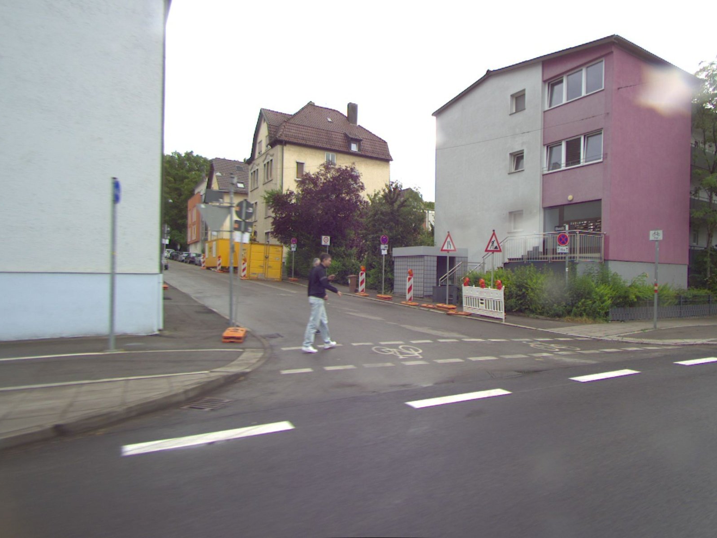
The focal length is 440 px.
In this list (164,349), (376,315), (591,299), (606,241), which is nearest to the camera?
(164,349)

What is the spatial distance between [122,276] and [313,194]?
2281 cm

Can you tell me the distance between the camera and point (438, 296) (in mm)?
20349

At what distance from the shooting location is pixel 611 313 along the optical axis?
1503cm

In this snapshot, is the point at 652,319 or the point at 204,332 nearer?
the point at 204,332

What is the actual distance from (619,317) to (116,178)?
15331 millimetres

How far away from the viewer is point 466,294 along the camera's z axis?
15752 mm

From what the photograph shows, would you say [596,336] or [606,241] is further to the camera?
[606,241]

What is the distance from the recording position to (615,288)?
50.0ft

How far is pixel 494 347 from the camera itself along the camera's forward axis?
864cm

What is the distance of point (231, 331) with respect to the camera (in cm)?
957

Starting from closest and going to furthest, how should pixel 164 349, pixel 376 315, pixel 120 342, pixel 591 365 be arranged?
pixel 591 365 < pixel 164 349 < pixel 120 342 < pixel 376 315

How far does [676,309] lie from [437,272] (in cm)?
1140

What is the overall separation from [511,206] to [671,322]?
8.68m

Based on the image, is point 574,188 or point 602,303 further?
point 574,188

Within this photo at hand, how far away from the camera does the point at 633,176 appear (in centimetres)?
1738

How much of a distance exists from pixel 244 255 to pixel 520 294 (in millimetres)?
21412

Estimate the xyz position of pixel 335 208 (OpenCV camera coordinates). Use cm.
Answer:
(-162, -409, 3144)

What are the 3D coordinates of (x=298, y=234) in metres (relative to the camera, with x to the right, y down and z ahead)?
(-4.75, -2.63, 35.49)

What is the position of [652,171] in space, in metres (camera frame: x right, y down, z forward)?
(12.36, -3.96, 17.96)

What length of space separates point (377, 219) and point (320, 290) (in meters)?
17.3

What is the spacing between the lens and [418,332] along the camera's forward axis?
34.0 feet

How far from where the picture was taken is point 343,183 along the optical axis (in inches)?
1208
